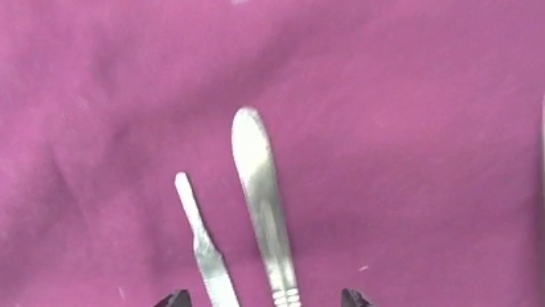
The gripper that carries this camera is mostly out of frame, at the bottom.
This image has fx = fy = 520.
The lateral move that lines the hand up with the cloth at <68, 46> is 0.065 metres left.
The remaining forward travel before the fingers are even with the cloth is 0.071 metres.
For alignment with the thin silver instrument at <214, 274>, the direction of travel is left.
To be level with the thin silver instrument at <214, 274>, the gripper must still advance 0.035 metres.
